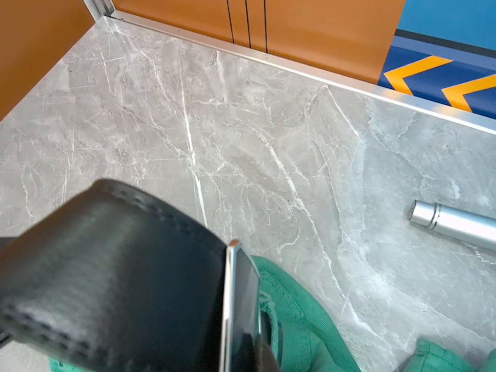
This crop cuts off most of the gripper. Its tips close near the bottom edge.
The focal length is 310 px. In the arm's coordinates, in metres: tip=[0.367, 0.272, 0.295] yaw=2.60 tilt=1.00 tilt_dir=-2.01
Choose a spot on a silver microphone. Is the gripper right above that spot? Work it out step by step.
Silver microphone: at (490, 234)
Where the gripper would land: (230, 361)
Error right in the image ≈ 0.247 m
Error up in the image ≈ 0.125 m
Image right, in the arm's axes = (cos(yaw), sin(yaw)) = (cos(2.60), sin(2.60)) = (-0.857, 0.516)
Image up, in the arm's axes = (-sin(yaw), cos(yaw)) = (-0.516, -0.857)
Move = error right * image right + error up * image up = 0.247 * (-0.857, 0.516) + 0.125 * (-0.516, -0.857) = (-0.276, 0.020) m
Goal = tip + move = (0.367, 0.272) + (-0.276, 0.020) = (0.091, 0.292) m
Length of the move = sqrt((-0.276)^2 + 0.020^2) = 0.277 m
Lined up (within 0.02 m)? 0.277 >= 0.02, so no
